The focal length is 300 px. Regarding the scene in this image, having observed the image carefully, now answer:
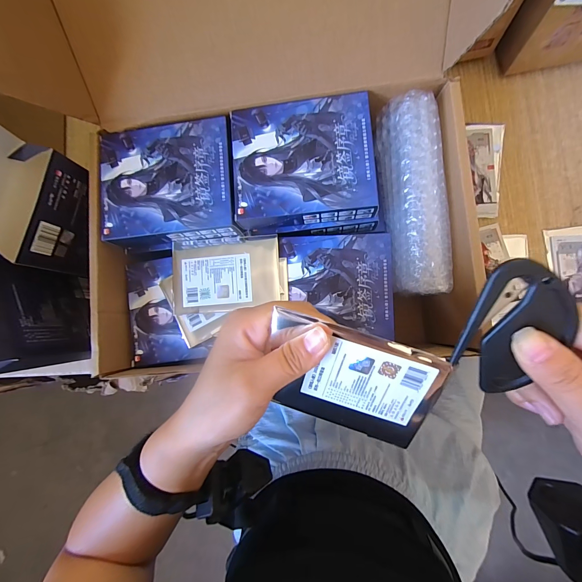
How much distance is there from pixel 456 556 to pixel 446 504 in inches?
2.08

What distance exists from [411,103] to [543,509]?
1.016 ft

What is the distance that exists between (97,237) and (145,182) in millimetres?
65

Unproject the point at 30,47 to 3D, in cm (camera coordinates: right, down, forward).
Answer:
(-18.8, -17.6, 21.7)

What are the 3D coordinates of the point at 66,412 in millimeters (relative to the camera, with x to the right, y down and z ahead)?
(-828, 447, 1107)

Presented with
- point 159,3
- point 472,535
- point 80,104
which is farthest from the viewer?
point 472,535

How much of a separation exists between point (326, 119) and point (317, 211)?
80 mm

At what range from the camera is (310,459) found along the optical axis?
1.306 ft

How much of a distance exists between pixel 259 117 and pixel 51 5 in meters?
0.173

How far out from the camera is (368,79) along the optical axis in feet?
0.821

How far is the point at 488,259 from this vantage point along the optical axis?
1.046 ft

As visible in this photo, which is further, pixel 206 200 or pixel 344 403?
pixel 206 200

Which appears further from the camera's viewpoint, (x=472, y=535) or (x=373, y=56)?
(x=472, y=535)

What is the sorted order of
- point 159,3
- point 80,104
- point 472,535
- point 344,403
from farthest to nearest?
1. point 472,535
2. point 80,104
3. point 159,3
4. point 344,403

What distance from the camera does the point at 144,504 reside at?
8.14 inches

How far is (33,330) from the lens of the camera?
258 mm

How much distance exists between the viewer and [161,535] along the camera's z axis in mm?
258

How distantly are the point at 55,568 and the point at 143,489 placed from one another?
11.7 centimetres

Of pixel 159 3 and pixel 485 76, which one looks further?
pixel 485 76

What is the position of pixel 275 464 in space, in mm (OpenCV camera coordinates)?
(-22, 238, 413)

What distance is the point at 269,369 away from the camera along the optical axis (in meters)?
0.156

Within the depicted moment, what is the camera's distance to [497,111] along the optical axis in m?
0.335

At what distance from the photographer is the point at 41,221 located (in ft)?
0.836
